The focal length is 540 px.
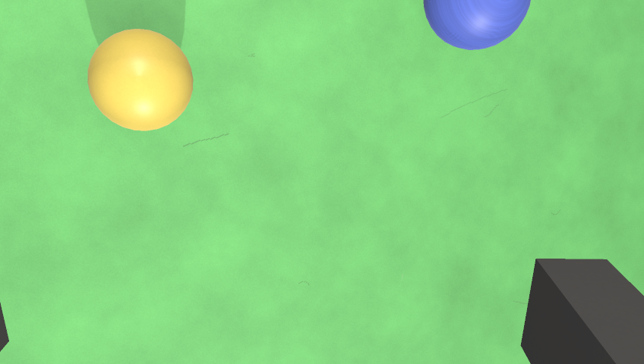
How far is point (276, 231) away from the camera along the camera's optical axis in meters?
0.37

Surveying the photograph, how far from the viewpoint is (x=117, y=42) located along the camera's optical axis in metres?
0.29

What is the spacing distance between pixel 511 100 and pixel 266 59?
0.18 meters

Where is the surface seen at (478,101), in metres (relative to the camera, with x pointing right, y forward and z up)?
(0.114, 0.397, 0.058)

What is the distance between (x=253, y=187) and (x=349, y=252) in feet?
0.28

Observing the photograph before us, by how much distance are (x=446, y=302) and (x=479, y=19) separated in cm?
20.9

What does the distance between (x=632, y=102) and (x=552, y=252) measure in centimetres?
13.5

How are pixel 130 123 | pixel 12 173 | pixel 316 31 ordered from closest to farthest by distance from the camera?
pixel 130 123 → pixel 12 173 → pixel 316 31

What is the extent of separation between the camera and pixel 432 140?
392mm

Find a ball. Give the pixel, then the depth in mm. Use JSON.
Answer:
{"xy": [140, 80], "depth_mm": 282}

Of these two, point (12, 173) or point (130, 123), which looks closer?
point (130, 123)

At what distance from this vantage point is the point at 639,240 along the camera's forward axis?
0.45m

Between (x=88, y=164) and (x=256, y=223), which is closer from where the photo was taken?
(x=88, y=164)

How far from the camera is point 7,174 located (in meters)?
0.32

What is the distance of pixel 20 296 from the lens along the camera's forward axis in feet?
1.10

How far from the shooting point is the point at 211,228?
35.9 cm

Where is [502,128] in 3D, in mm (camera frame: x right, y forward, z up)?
(134, 405, 40)

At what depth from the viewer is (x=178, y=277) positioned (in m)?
0.36
